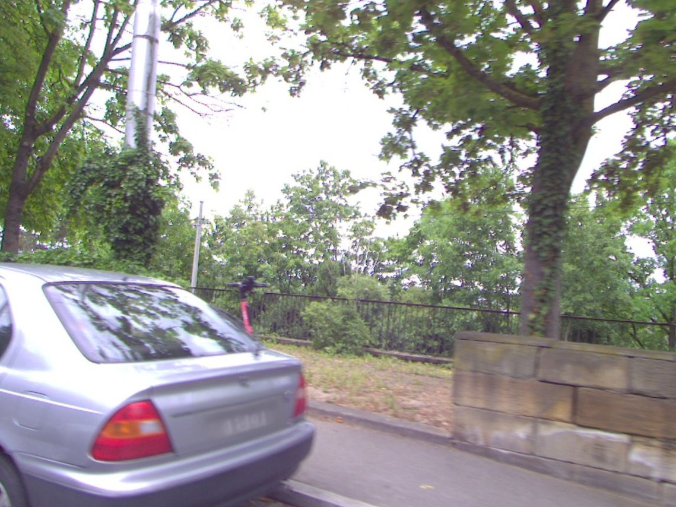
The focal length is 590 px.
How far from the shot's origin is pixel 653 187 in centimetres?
897

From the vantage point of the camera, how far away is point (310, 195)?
1403 inches

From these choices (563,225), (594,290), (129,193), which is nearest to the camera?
(563,225)

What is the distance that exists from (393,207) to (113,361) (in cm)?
611

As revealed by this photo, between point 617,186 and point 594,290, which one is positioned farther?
point 594,290

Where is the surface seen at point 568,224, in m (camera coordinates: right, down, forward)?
(2.18, -0.26, 5.55)

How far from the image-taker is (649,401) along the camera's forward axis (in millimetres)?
4139

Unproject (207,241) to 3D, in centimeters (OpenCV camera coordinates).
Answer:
(-838, -72, 3795)

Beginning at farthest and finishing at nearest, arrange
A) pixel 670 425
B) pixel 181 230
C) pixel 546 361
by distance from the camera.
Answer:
pixel 181 230, pixel 546 361, pixel 670 425

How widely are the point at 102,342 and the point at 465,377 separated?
2.88 metres

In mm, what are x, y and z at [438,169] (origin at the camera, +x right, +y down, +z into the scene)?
(1503, -1203, 8876)

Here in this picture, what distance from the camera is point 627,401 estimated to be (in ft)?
13.8

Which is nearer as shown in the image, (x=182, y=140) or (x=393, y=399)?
(x=393, y=399)

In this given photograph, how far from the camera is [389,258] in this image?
111 ft

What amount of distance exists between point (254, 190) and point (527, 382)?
33.3 meters

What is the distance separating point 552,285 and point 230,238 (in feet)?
105

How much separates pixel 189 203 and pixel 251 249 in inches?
219

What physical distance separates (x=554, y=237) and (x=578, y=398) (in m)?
1.61

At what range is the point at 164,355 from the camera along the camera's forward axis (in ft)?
11.3

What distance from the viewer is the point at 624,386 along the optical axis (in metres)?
4.25

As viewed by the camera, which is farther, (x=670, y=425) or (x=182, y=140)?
(x=182, y=140)

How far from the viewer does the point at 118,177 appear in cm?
797

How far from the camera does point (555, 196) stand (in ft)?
18.2
